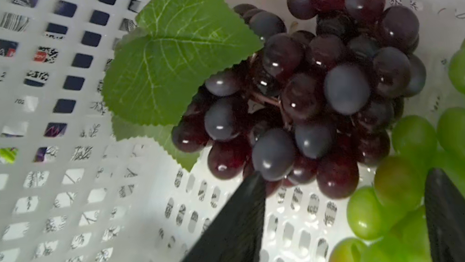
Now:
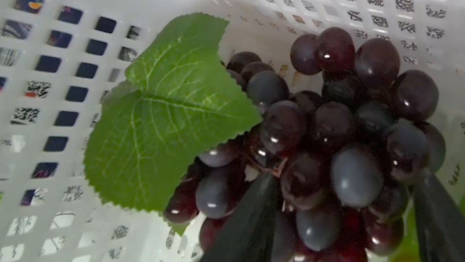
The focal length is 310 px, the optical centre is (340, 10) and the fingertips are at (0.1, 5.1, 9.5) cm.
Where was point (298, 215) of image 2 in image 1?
[296, 130]
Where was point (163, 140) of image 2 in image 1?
[174, 70]
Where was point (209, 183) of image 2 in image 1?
[216, 109]
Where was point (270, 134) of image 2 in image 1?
[271, 60]
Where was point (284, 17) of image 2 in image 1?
out of view
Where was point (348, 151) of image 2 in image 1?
[338, 67]
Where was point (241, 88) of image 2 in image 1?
[243, 22]
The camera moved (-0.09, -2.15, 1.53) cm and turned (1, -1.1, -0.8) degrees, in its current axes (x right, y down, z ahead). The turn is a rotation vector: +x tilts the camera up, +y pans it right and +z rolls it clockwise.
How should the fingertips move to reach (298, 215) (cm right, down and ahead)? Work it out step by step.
Match in image 1: (296, 130)
Lens distortion: small
Without the rotation = (296, 130) rotated by (-1, 1.1, 0.8) degrees = (300, 135)
Parallax in y = 135 - 215 = -80 px
Pixels from centre = 135 - 10 = 125 px
Depth = (focal length · move down - pixels from centre · move ahead) / parallax = (310 · (-2.15) - 125 · 1.53) / (-80) = (-666.5 - 191.25) / (-80) = -857.75 / (-80) = 10.7 cm
Right of the camera ≈ -1.5 cm
Down from the camera ≈ 6.6 cm
Offset = (right, down, depth) - fingertips = (-1.5, 6.6, 10.7) - (0.1, 5.1, 9.5) = (-1.6, 1.5, 1.2) cm
Between the fingers? no
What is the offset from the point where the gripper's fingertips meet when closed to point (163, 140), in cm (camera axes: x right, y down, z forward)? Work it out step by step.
Match in image 1: (174, 70)
Lens distortion: small
Without the rotation = (174, 70) rotated by (-1, 1.1, 0.8) degrees = (180, 73)
Parallax in y = 73 - 140 = -67 px
Pixels from centre = 73 - 10 = 63 px
Depth = (focal length · move down - pixels from centre · move ahead) / parallax = (310 · (-2.15) - 63 · 1.53) / (-67) = (-666.5 - 96.39) / (-67) = -762.89 / (-67) = 11.4 cm
Right of the camera ≈ -6.5 cm
Down from the camera ≈ 4.4 cm
Offset = (right, down, depth) - fingertips = (-6.5, 4.4, 11.4) - (0.1, 5.1, 9.5) = (-6.6, -0.7, 1.9) cm
Between the fingers? no
